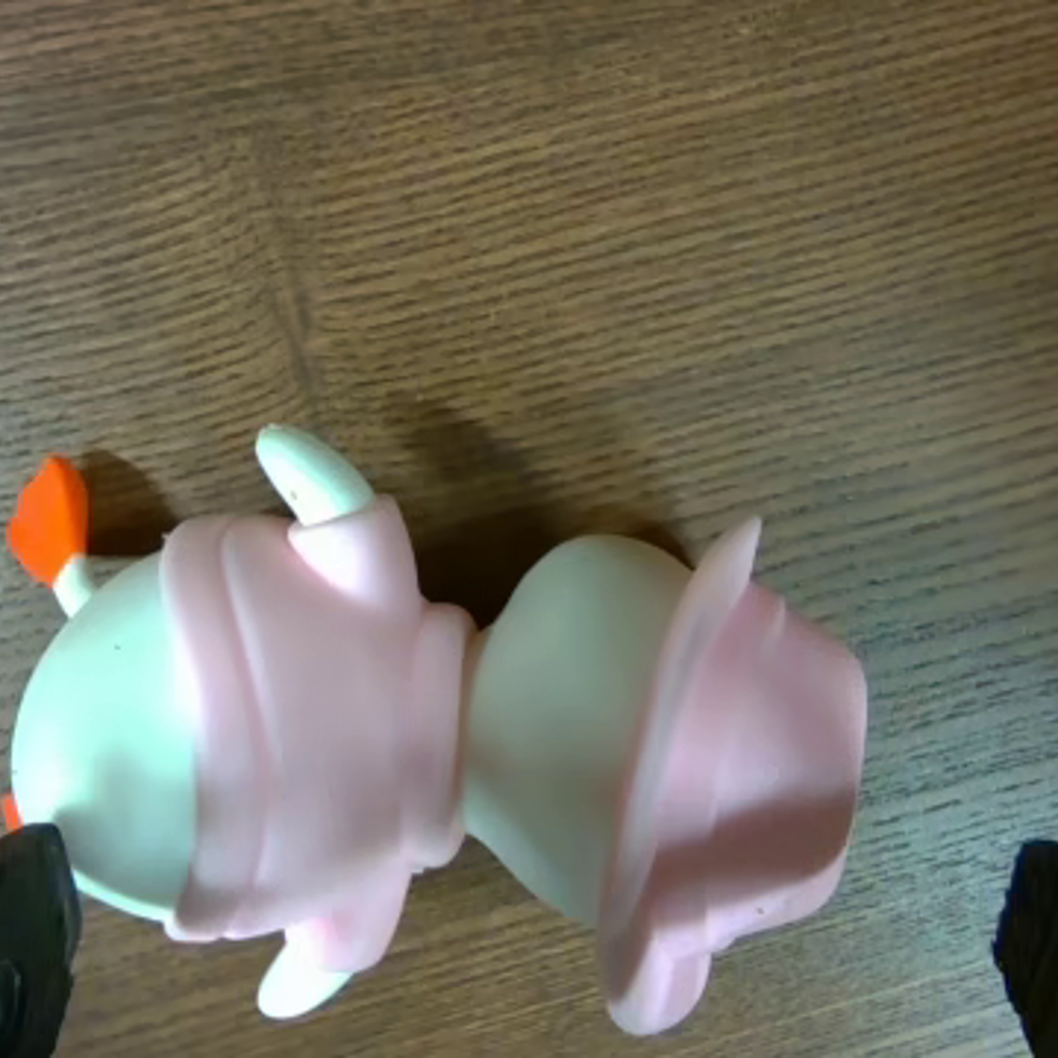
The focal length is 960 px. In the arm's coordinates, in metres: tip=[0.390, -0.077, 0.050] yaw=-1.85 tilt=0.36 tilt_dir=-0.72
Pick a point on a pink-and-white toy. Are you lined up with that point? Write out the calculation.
Pink-and-white toy: at (280, 724)
Spot straight below the gripper: (532, 812)
Offset right in the image: about -0.028 m
Offset up in the image: about 0.011 m
Image right, in the arm's axes = (cos(yaw), sin(yaw)) = (cos(-1.85), sin(-1.85)) = (-0.276, -0.961)
Image up, in the arm's axes = (-sin(yaw), cos(yaw)) = (0.961, -0.276)
Move = offset right * image right + offset up * image up = -0.028 * (-0.276, -0.961) + 0.011 * (0.961, -0.276) = (0.018, 0.024) m
Goal = tip + move = (0.390, -0.077) + (0.018, 0.024) = (0.408, -0.053) m
Distance to move = sqrt(0.018^2 + 0.024^2) = 0.030 m
Lined up (within 0.02 m)? 0.030 >= 0.02, so no
